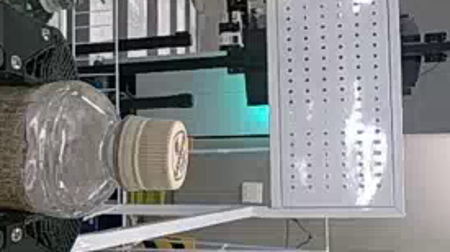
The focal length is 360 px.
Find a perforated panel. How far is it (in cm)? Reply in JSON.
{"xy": [331, 82], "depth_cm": 53.0}
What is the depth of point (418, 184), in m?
2.009
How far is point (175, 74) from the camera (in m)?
2.347
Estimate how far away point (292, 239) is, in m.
2.116
